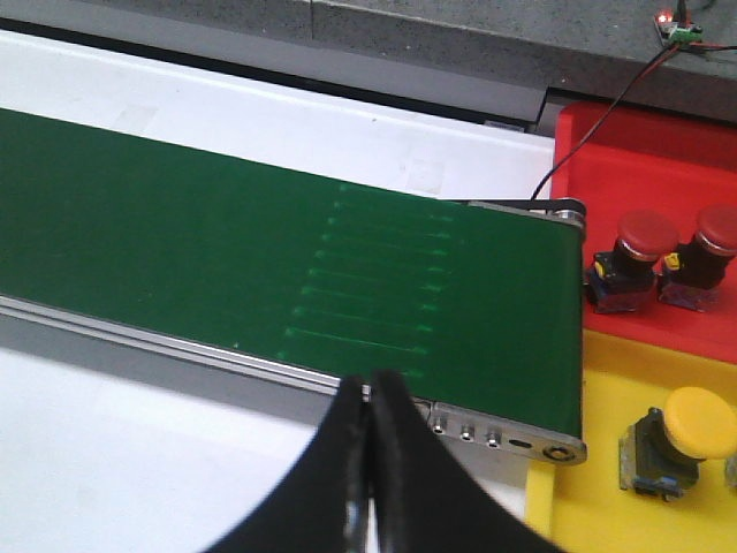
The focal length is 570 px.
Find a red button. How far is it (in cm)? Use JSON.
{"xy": [648, 233], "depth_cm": 36.7}
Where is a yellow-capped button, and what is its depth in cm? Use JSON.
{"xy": [699, 419], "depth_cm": 28.9}
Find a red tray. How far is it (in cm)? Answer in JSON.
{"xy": [671, 166], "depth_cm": 52.5}
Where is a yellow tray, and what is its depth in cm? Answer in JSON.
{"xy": [579, 507], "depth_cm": 33.4}
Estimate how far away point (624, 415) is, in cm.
37.1
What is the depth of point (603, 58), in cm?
46.8
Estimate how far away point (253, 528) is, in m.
0.066
